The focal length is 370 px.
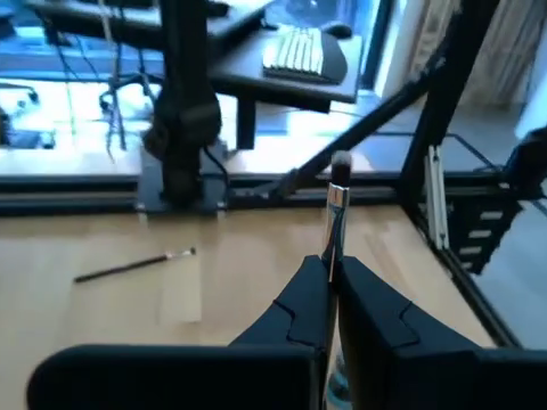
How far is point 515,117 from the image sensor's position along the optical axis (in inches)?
132.49

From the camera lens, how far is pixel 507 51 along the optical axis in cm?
317.2

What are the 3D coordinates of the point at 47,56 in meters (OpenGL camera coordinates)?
(-1.675, 1.104, -2.824)

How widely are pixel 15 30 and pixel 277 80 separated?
81.90 inches

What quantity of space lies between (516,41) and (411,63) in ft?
3.027

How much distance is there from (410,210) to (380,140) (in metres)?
2.298

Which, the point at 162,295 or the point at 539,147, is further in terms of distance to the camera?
the point at 539,147

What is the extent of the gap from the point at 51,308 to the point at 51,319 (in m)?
0.016

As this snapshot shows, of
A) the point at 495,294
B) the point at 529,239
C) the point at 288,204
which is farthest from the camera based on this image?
the point at 529,239

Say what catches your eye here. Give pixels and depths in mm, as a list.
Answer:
- thin dark brush (335, 211): 97 mm

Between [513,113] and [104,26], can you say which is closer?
[104,26]

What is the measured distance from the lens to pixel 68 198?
526 millimetres

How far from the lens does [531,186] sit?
0.642 m

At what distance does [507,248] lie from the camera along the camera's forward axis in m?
1.872

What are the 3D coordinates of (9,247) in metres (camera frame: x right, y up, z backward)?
(-0.321, -0.052, -0.464)

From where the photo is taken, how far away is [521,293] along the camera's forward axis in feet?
5.322

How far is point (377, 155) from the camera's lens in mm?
2575

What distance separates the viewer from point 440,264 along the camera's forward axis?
50.8cm
